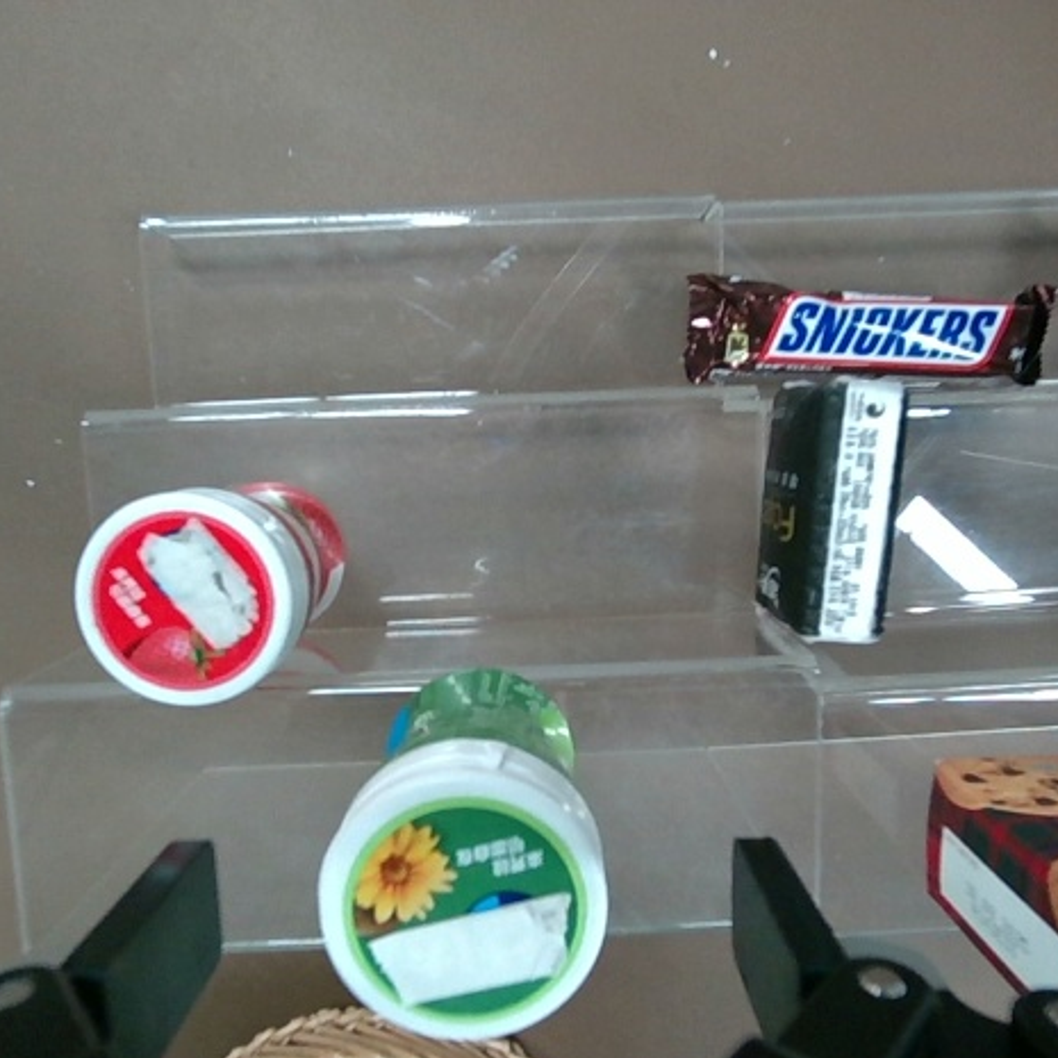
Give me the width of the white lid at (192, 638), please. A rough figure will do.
Measured across, the white lid at (192, 638) comes to 0.06 meters.

